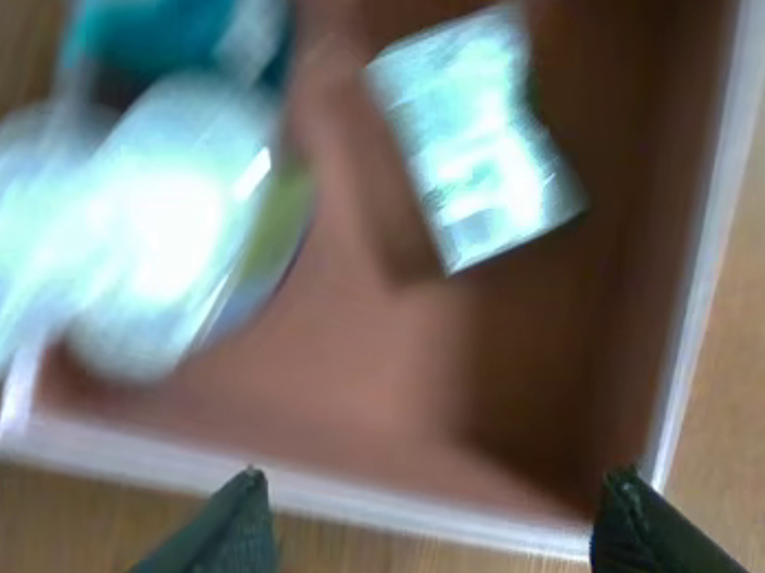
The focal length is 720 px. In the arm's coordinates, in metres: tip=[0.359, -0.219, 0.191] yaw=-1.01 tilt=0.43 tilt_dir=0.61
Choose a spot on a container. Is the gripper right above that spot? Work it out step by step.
Container: at (434, 398)
Spot straight below the gripper: (448, 324)
Offset right in the picture ≈ -0.005 m
Offset up in the picture ≈ -0.031 m
Picture right, in the arm's axes = (cos(yaw), sin(yaw)) = (cos(-1.01), sin(-1.01)) = (0.532, -0.847)
Picture up, in the arm's axes = (-sin(yaw), cos(yaw)) = (0.847, 0.532)
Move = offset right × picture right + offset up × picture up = -0.005 × (0.532, -0.847) + (-0.031) × (0.847, 0.532) = (-0.029, -0.012) m
Target = tip + move = (0.359, -0.219) + (-0.029, -0.012) = (0.330, -0.231) m
Distance to move = √((-0.029)² + (-0.012)²) = 0.031 m
Lined up (within 0.02 m)? 0.031 ≥ 0.02, so no
